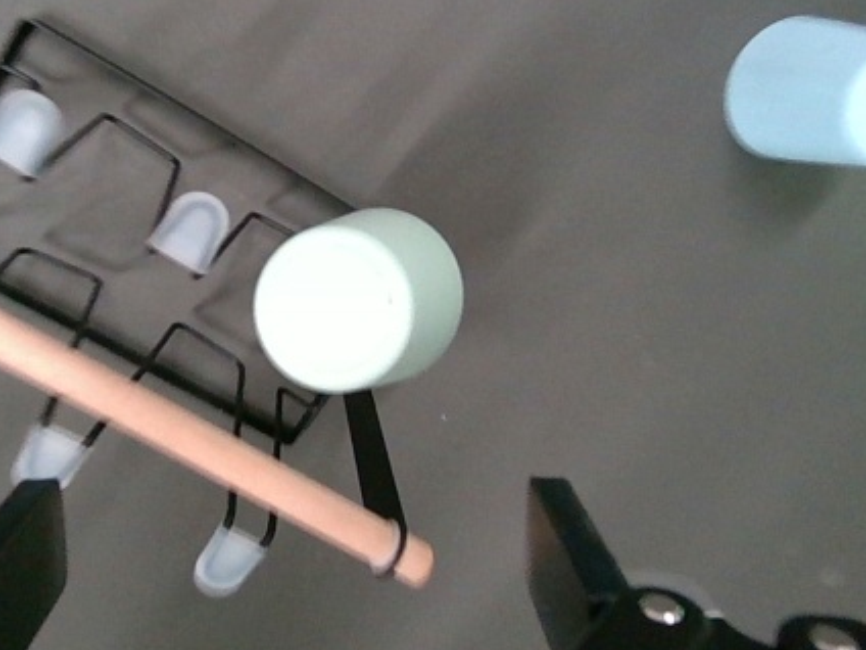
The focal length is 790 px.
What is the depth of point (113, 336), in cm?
42.5
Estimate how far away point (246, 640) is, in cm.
48.4
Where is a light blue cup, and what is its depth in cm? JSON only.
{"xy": [848, 93], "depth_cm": 35.0}
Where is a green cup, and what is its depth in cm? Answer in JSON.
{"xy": [356, 299], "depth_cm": 26.4}
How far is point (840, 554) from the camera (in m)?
0.512
